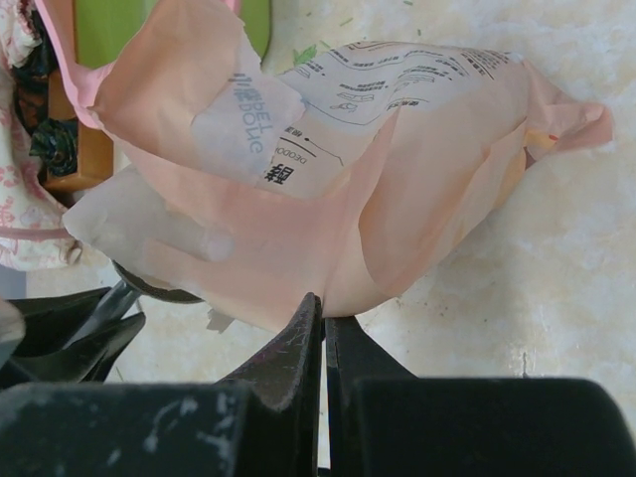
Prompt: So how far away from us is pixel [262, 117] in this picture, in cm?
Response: 19

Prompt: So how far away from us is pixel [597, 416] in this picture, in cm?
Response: 3

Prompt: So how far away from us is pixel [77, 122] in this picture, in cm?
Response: 62

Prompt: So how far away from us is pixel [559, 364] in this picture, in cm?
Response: 29

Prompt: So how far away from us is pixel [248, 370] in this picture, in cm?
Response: 8

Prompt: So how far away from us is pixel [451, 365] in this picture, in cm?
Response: 34

